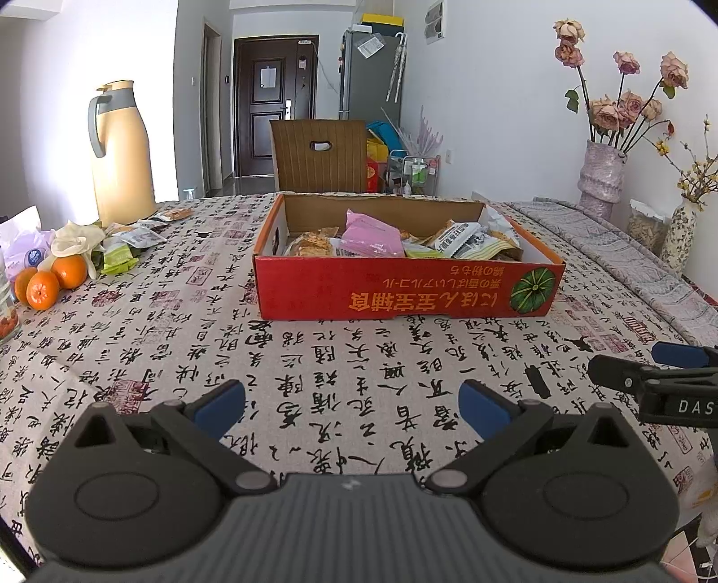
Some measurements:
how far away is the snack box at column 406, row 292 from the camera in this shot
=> Approx. 32 cm
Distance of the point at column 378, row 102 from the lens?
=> Approx. 275 cm
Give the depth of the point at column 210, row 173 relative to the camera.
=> Approx. 347 cm
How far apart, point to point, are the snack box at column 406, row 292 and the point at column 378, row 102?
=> Approx. 306 cm
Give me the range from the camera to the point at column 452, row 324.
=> Approx. 33 cm
